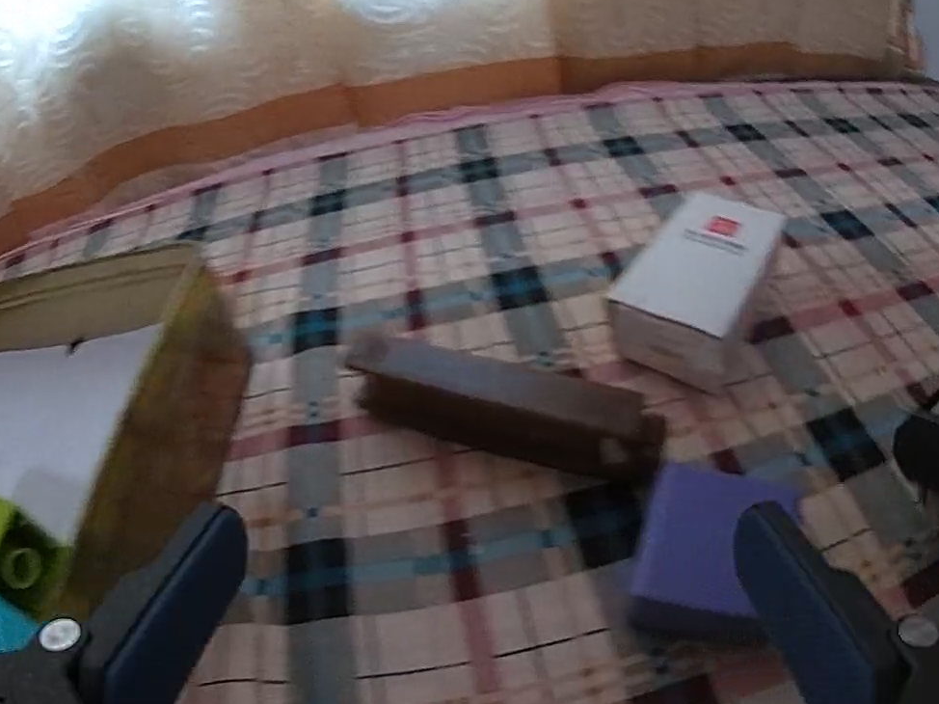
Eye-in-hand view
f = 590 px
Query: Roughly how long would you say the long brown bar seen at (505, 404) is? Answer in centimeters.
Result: 9.7 cm
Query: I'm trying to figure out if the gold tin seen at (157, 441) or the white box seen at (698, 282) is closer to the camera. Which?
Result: the gold tin
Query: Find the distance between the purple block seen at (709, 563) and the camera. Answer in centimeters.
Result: 12.2 cm
